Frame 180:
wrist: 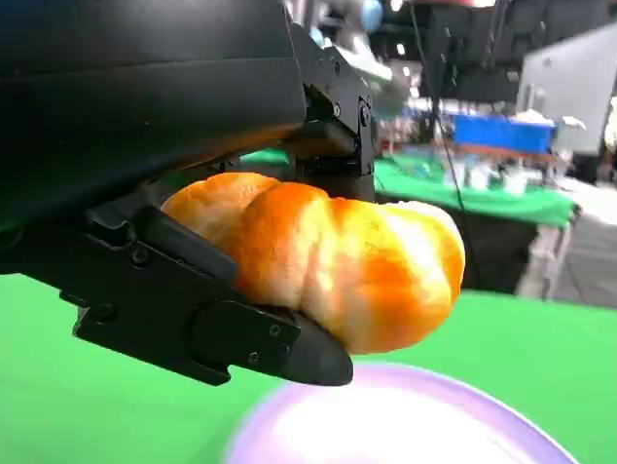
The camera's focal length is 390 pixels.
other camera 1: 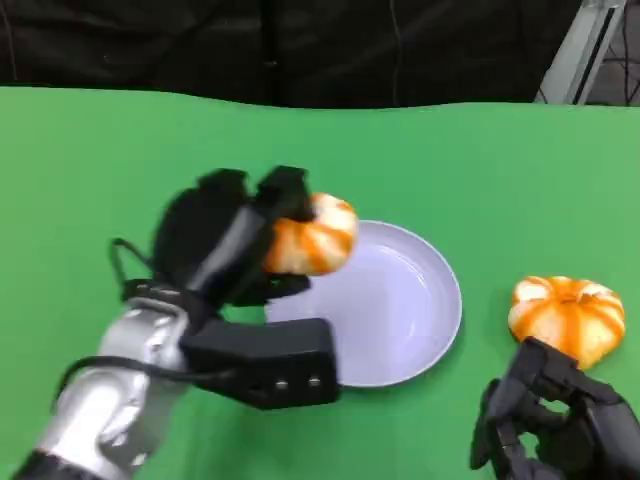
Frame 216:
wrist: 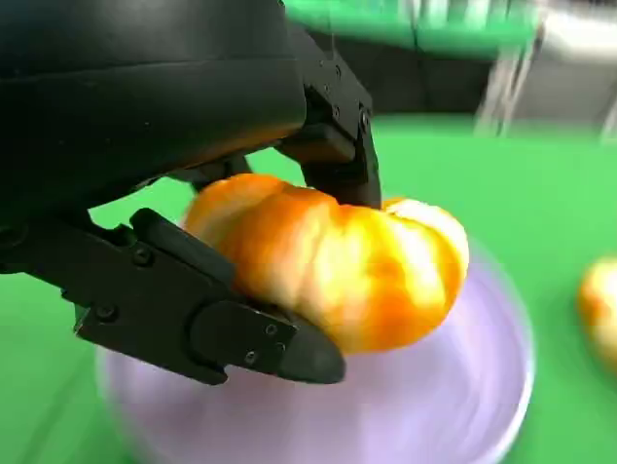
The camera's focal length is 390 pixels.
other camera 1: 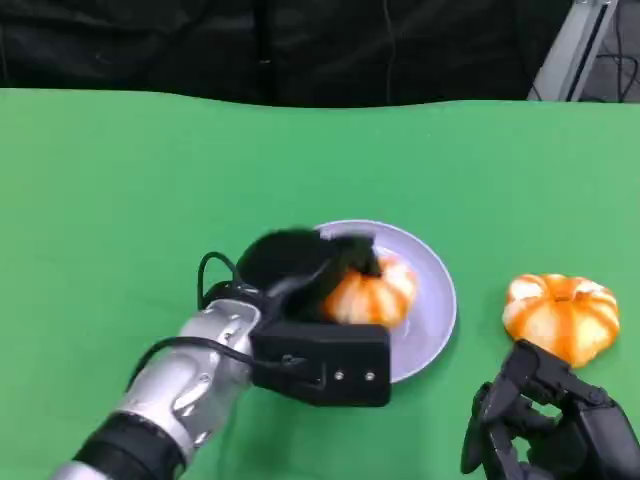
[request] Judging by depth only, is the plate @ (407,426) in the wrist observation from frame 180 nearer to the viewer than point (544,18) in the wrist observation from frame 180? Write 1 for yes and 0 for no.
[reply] 1
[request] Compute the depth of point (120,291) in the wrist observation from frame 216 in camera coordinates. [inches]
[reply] 3.0
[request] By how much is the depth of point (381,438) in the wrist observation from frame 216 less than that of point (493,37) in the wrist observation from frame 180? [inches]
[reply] 112.5
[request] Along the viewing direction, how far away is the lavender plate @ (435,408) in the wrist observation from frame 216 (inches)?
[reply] 6.3
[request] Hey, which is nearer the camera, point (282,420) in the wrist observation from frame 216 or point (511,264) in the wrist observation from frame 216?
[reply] point (282,420) in the wrist observation from frame 216
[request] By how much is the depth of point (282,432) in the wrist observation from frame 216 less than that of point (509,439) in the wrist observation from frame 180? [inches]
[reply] 3.3
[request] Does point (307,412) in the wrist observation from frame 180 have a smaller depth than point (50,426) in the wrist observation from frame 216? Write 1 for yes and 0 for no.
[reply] 0
